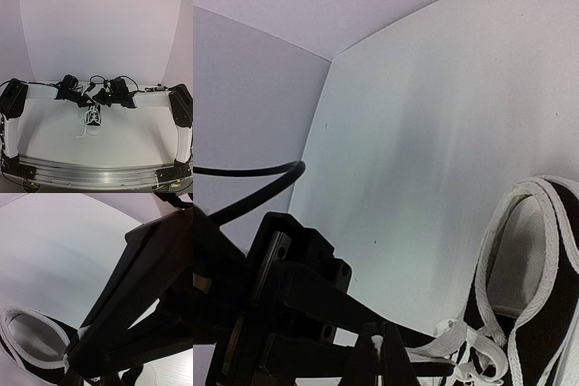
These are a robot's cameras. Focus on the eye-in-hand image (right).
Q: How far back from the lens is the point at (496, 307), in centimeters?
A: Its depth is about 16.5 centimeters.
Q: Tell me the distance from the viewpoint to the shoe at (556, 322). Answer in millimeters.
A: It's about 117 millimeters away.
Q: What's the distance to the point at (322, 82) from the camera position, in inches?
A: Estimated at 25.2 inches.
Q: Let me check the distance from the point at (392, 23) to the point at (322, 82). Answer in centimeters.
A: Around 26.6 centimeters.
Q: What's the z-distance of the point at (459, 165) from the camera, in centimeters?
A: Close to 26.9 centimeters.
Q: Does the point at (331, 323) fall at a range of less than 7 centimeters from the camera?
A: No.
